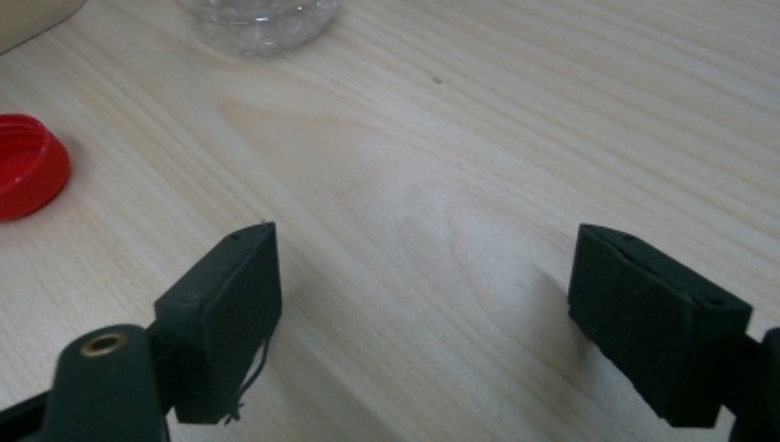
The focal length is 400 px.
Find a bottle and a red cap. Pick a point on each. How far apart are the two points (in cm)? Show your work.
Bottle: pixel (251, 28), depth: about 16.0 cm
Red cap: pixel (30, 170), depth: about 11.1 cm
Gap across the image: about 7.7 cm
Depth gap = 16.0 - 11.1 = 4.9 cm
Distance = sqrt(gap across the image^2 + depth gap^2) = sqrt(7.7^2 + 4.9^2) = 9.1 cm
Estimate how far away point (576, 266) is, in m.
0.085
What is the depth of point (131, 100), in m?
0.141
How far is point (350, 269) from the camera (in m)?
0.108
